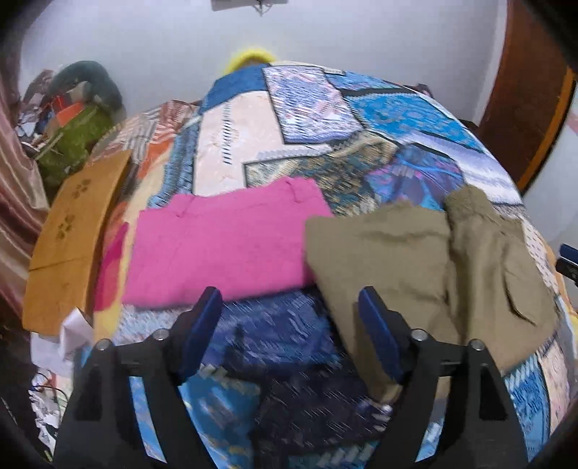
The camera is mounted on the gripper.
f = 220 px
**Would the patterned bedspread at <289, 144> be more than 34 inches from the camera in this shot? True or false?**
False.

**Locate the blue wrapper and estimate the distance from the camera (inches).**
I can't spot any blue wrapper.

